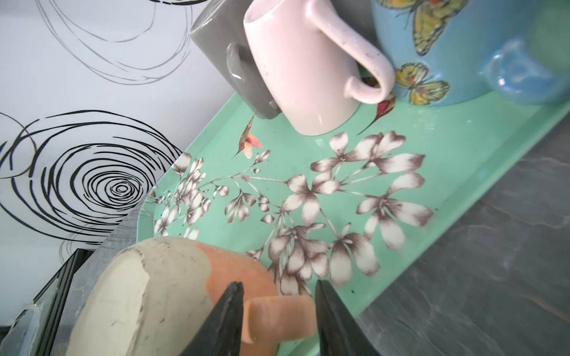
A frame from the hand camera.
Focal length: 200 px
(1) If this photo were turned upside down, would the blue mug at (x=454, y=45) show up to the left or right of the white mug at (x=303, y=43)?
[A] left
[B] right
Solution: [A] left
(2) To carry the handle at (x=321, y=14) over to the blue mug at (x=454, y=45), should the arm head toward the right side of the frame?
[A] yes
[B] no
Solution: [A] yes
